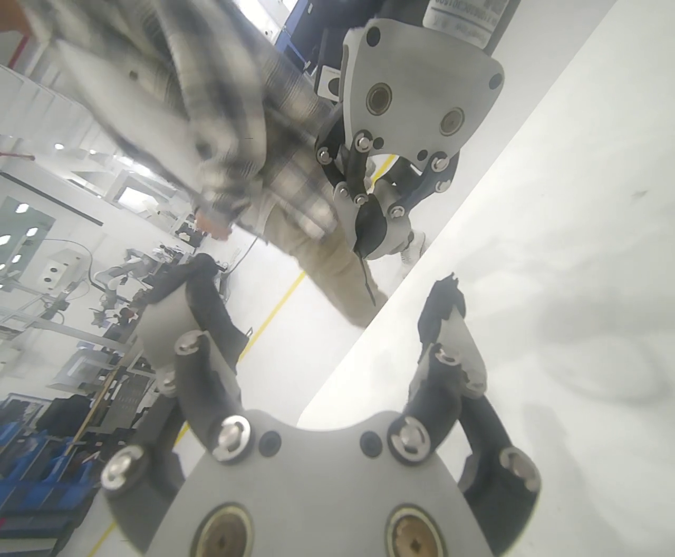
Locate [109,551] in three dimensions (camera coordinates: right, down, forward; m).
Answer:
(-1.948, 2.498, 2.132)

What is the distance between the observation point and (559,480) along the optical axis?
18.5 cm

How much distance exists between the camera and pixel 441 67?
4.11 inches

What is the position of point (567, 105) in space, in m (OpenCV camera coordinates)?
(0.354, -0.249, 0.343)

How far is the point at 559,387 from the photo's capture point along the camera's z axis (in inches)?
8.28

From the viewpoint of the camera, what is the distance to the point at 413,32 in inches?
3.81

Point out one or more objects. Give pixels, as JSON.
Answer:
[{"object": "thin zip tie", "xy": [365, 275]}]

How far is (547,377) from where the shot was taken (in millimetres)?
219

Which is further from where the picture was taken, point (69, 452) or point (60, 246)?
point (60, 246)

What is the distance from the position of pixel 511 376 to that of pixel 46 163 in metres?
7.947

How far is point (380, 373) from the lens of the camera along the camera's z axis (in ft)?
1.140

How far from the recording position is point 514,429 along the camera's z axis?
0.714 ft

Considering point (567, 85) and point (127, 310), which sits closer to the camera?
point (567, 85)

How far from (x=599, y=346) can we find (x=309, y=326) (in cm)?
160.3

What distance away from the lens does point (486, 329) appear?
0.276 metres

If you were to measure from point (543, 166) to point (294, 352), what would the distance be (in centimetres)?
165.3

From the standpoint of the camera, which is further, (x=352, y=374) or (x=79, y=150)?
(x=79, y=150)

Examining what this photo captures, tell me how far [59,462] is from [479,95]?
209.08 inches
